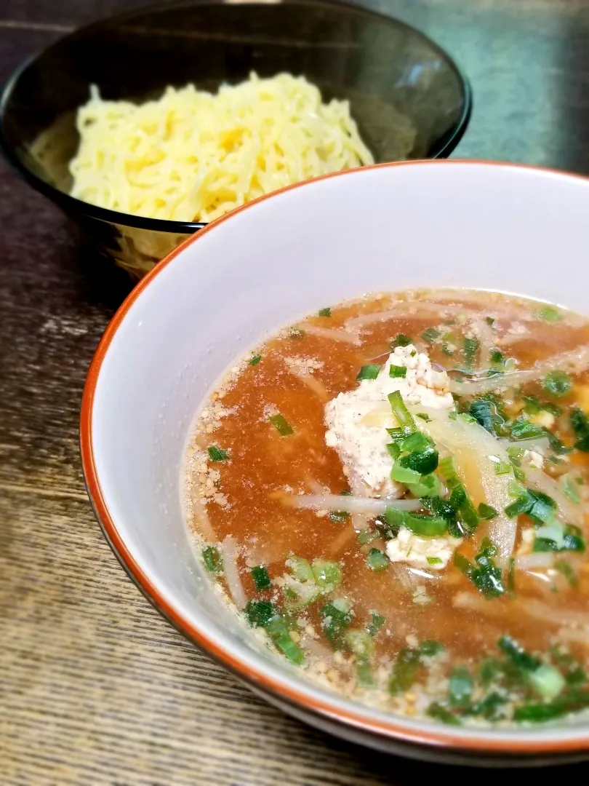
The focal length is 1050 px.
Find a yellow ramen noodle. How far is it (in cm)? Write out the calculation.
Pixel: (209, 147)
Endpoints: (70, 166), (355, 128)
Apparent span = √((355 - 70)² + (166 - 128)²) = 288 px
True span ≈ 12.2 cm
Distance = focal length × true span / apparent span = 1050 × 12.2 / 288 = 44.5 cm
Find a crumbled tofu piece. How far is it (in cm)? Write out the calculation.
Pixel: (375, 416)
Endpoints: (344, 471), (424, 354)
Apparent span = √((424 - 344)² + (471 - 354)²) = 142 px
True span ≈ 4.4 cm
Distance = focal length × true span / apparent span = 1050 × 4.4 / 142 = 32.5 cm
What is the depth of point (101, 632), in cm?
32.2
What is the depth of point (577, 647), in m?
0.285
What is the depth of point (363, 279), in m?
0.379
